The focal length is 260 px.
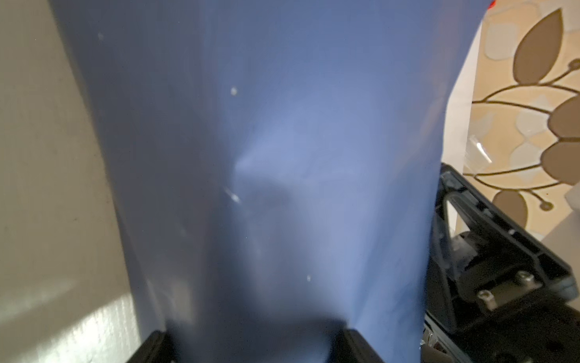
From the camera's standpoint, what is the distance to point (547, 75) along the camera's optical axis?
0.552 metres

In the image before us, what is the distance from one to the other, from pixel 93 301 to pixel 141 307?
19 millimetres

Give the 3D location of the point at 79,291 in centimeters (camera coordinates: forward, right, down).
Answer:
(8.9, -8.1, 4.0)

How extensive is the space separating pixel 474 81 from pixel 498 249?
0.541m

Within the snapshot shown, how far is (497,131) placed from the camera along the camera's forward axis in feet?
1.980

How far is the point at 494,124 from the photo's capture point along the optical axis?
0.604m

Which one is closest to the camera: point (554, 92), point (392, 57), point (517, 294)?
point (392, 57)

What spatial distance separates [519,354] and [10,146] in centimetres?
23.7

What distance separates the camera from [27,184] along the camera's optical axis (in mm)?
75

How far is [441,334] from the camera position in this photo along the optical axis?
17.0 centimetres

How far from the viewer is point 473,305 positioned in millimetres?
166

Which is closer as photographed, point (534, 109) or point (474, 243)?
point (474, 243)

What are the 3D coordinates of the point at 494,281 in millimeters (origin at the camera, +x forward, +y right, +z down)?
(173, 121, 57)

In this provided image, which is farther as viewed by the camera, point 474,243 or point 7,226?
point 474,243

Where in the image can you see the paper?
[267,122]

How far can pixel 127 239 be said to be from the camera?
9.9cm

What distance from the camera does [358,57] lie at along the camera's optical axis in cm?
6.3
